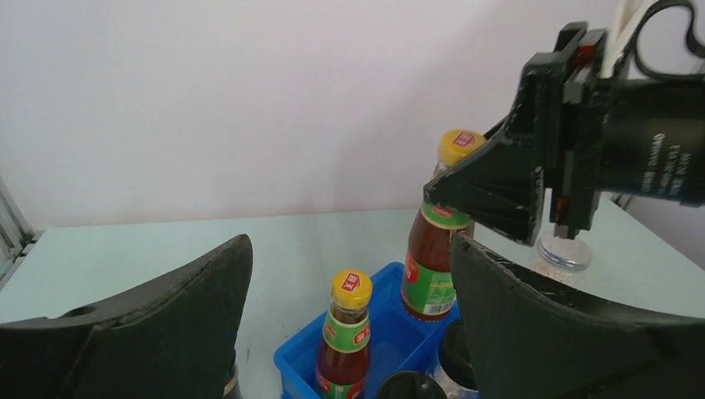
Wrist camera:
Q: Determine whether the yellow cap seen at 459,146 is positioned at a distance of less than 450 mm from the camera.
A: Yes.
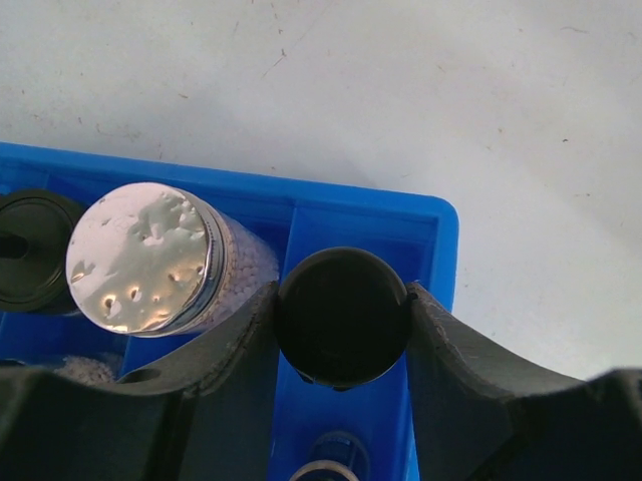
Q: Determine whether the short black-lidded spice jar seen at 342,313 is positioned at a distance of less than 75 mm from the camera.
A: No.
